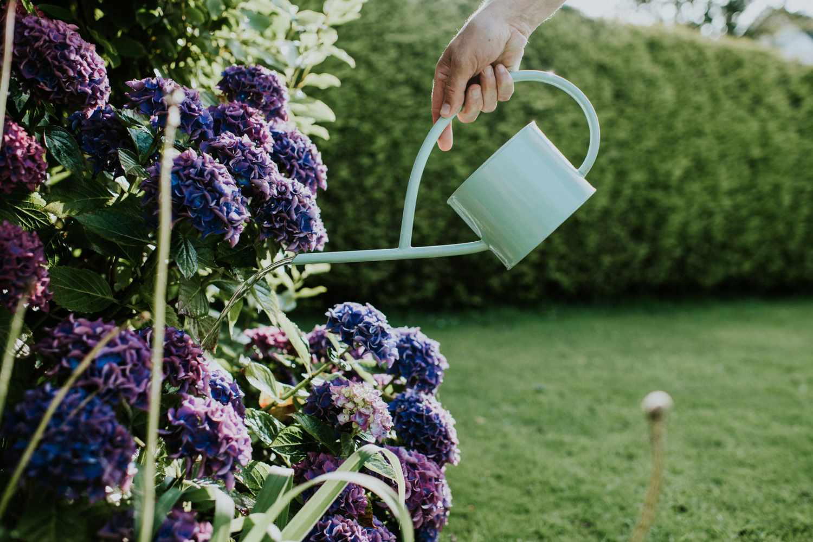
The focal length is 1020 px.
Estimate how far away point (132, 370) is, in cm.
93.5
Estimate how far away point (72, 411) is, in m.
0.89
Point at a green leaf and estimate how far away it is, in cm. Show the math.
Location: (117, 227)
Edges: (76, 217), (149, 235)
Apparent span = √((149 − 76)² + (235 − 217)²) = 75 px
True span ≈ 7.8 cm
Distance from the camera = focal length × true span / apparent span = 1020 × 7.8 / 75 = 106.1 cm
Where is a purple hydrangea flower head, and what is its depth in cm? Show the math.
Location: (109, 361)
Edges: (48, 332), (149, 382)
Apparent span = √((149 − 48)² + (382 − 332)²) = 113 px
True span ≈ 10.3 cm
Distance from the camera = focal length × true span / apparent span = 1020 × 10.3 / 113 = 93.0 cm
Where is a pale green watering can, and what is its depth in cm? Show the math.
Location: (500, 192)
Edges: (292, 263), (598, 141)
Apparent span = √((598 − 292)² + (263 − 141)²) = 329 px
True span ≈ 35.7 cm
Distance from the camera = focal length × true span / apparent span = 1020 × 35.7 / 329 = 110.7 cm
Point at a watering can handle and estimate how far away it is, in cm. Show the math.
Location: (445, 122)
Edges: (406, 192), (585, 96)
Apparent span = √((585 − 406)² + (192 − 96)²) = 203 px
True span ≈ 22.3 cm
Distance from the camera = focal length × true span / apparent span = 1020 × 22.3 / 203 = 112.0 cm
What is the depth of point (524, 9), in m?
1.22
